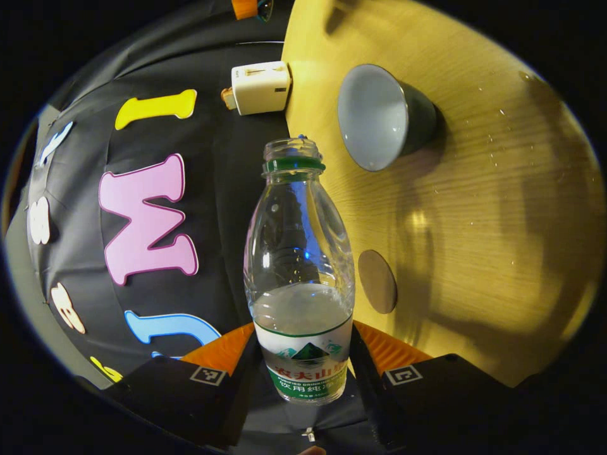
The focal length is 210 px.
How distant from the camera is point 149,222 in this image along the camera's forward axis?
40.4cm

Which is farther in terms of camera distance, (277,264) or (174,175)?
(174,175)

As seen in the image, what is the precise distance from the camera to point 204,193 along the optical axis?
0.46 metres

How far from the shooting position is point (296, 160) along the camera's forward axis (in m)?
0.09

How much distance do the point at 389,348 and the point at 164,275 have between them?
512mm

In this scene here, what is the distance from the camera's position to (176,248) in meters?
0.42

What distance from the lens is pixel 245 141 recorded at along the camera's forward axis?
0.51 meters

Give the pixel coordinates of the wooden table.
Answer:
(489, 253)

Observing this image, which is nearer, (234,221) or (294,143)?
(294,143)

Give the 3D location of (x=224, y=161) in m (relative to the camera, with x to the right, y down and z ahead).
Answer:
(-0.209, -0.200, 0.484)

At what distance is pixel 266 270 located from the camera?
93mm

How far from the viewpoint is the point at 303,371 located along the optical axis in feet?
0.30

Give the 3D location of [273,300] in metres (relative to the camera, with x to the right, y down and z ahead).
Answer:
(-0.015, 0.041, 0.093)

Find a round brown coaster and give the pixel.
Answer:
(377, 281)

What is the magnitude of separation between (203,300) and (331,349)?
0.45 m

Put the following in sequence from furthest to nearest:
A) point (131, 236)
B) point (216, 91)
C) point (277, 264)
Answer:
point (216, 91), point (131, 236), point (277, 264)

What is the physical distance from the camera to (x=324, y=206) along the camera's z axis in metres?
0.10

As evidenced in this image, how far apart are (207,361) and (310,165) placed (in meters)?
0.13

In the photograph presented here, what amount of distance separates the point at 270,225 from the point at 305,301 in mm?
44

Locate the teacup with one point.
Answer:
[382,117]
